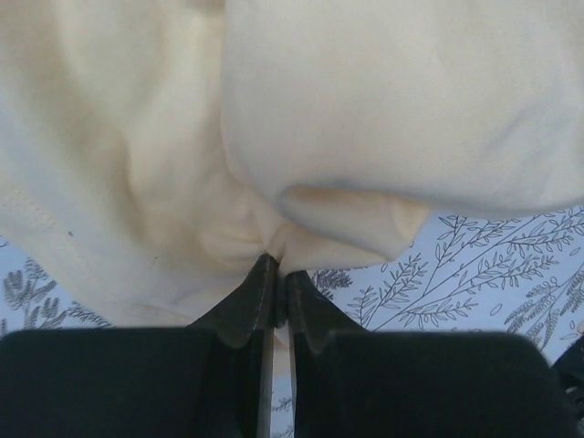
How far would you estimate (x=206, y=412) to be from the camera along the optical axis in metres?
0.044

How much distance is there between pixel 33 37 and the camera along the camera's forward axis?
0.114 m

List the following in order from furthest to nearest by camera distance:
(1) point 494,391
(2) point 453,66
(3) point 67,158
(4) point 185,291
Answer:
1. (4) point 185,291
2. (3) point 67,158
3. (2) point 453,66
4. (1) point 494,391

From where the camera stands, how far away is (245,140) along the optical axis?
11.7 cm

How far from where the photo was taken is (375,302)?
0.175 m

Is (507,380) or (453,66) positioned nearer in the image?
(507,380)

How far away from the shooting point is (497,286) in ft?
0.591

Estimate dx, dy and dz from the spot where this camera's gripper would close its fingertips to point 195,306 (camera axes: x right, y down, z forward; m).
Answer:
(-0.039, 0.020, 0.014)

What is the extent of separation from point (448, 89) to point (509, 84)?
1.8cm

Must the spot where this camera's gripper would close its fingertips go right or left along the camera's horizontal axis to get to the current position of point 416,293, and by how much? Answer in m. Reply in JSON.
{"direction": "right", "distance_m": 0.066}

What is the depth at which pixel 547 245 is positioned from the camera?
6.84 inches

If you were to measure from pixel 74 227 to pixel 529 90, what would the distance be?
16.4cm

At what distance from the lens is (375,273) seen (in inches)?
6.61

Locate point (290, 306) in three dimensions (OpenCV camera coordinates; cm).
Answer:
(0.2, 2.5, 10.6)

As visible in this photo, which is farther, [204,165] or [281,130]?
[204,165]

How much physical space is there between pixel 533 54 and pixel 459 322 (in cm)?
13.4

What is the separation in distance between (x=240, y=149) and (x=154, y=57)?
0.140 feet

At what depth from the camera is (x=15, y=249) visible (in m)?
0.144

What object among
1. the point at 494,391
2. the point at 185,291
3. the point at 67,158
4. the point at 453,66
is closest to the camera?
the point at 494,391

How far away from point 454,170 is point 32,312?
0.178 m

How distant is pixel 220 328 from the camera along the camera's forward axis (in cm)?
7.8

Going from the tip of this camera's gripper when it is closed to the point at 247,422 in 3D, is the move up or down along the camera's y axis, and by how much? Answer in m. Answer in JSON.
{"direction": "down", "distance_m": 0.022}

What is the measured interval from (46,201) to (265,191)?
86 millimetres

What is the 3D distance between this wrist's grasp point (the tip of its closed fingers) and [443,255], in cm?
7.9

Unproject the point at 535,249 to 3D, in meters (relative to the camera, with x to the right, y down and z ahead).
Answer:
(0.123, 0.013, 0.174)

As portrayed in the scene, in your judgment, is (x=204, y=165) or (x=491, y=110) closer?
(x=491, y=110)

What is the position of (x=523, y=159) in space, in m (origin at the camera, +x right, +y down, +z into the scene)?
(0.071, -0.019, 0.106)
